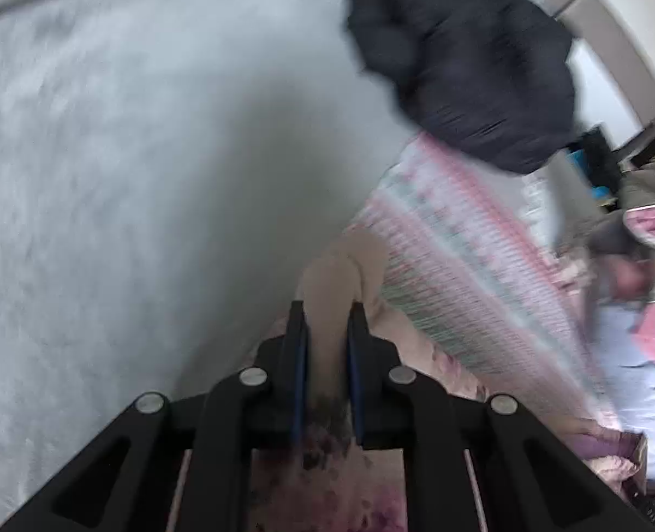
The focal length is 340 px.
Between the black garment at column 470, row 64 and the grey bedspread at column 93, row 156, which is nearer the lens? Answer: The closer one is the grey bedspread.
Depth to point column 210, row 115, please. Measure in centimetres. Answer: About 23.6 cm from the camera.
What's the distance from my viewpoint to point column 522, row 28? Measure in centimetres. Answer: Roughly 33.2 cm.
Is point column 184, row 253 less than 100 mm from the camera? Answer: No
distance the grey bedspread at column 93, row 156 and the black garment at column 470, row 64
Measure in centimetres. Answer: They're about 39.8 cm apart.
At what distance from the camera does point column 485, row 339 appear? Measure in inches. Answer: Approximately 12.1 in.
